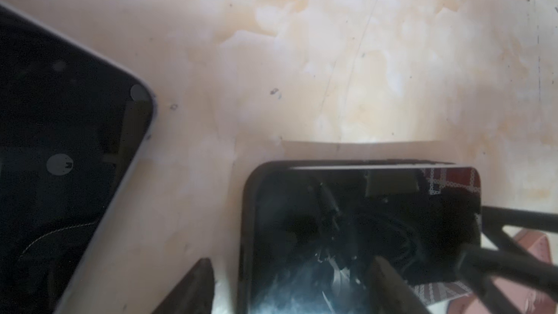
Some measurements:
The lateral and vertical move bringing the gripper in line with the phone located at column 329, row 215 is 18 millimetres right and 6 millimetres up.
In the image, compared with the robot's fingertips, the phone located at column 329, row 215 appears higher.
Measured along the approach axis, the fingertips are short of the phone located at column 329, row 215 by 23 millimetres.
